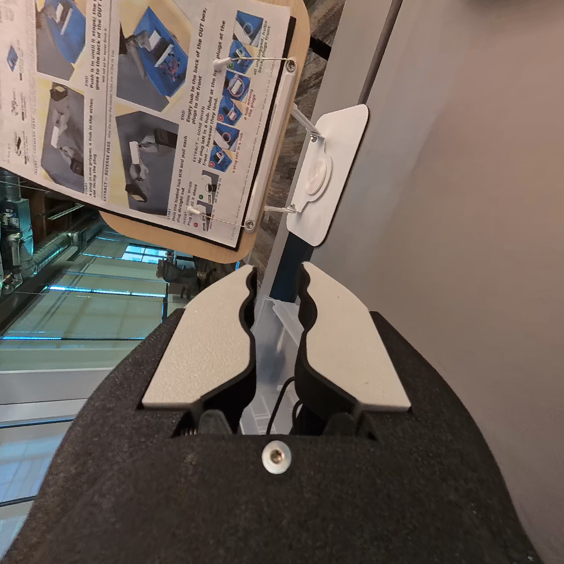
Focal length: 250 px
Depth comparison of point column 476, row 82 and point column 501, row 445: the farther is point column 476, row 82.
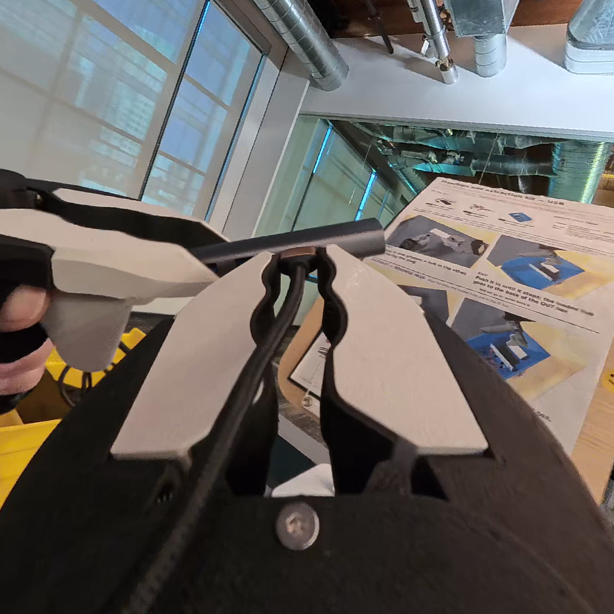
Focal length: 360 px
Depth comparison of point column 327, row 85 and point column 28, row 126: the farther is point column 327, row 85.
